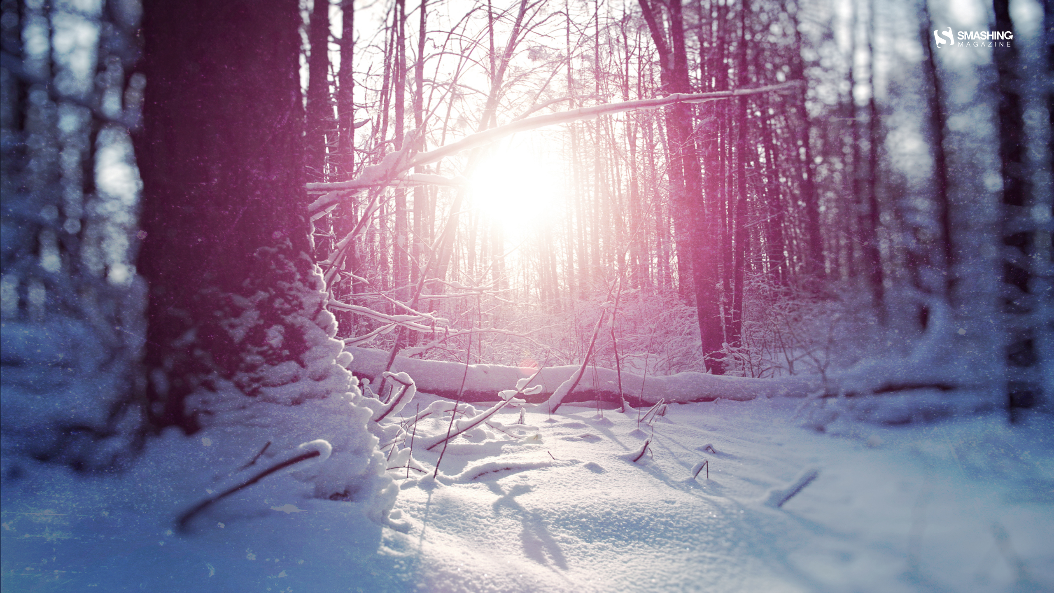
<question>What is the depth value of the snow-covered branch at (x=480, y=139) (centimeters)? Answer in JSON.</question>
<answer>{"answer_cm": 240.3}</answer>
